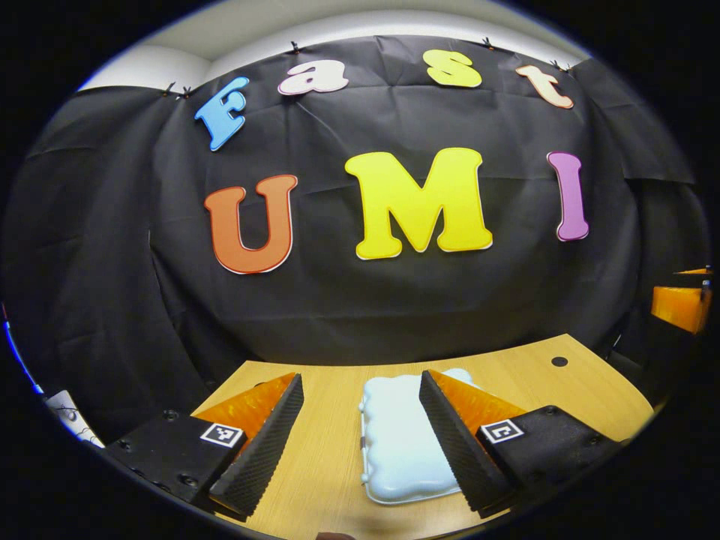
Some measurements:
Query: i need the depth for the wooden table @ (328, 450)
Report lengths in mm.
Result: 319 mm.
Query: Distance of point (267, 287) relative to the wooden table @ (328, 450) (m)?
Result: 0.487 m.
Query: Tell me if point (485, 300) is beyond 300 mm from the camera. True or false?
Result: True.
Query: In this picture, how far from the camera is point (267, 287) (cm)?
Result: 62.2 cm.
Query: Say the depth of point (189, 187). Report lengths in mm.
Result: 606 mm.
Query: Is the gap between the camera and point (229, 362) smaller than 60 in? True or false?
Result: True.
